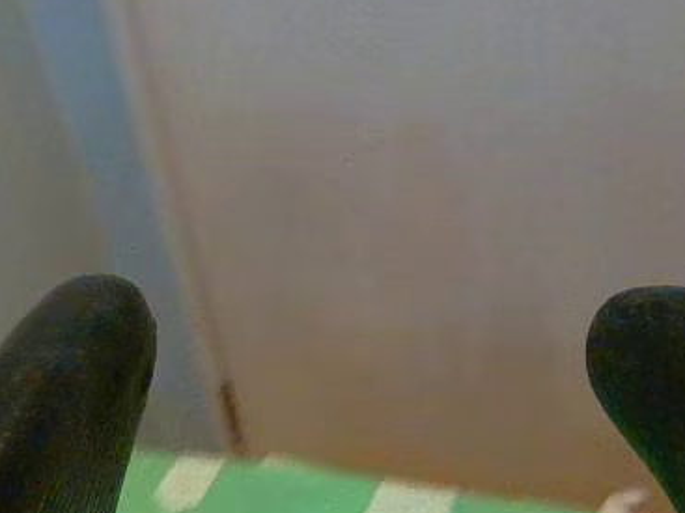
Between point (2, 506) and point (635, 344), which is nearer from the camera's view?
point (2, 506)

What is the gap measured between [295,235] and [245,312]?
0.13 metres

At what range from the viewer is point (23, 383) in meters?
0.07

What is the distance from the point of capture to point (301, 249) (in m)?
0.83

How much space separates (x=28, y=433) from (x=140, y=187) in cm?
84.1

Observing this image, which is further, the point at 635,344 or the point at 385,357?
the point at 385,357

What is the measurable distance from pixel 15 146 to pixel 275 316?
34.4cm

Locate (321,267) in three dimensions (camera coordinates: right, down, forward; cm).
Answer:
(-2.3, 1.3, 83.3)

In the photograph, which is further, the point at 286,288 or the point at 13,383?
the point at 286,288

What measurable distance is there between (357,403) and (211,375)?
0.19 metres

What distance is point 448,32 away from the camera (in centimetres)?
66.9

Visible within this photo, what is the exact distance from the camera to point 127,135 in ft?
2.79

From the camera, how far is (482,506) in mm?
401

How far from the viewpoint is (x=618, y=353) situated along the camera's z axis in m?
0.10

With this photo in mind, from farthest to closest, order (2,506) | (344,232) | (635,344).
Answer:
(344,232)
(635,344)
(2,506)

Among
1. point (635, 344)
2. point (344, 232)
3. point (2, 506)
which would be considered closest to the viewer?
point (2, 506)

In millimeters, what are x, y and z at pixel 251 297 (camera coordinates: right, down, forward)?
(-108, 49, 884)

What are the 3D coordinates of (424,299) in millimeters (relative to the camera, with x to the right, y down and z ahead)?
(87, 46, 804)

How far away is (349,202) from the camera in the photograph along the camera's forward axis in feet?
2.58

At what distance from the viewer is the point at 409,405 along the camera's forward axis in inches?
34.24

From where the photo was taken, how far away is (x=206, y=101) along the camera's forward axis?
799mm

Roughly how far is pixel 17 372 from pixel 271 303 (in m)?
0.81
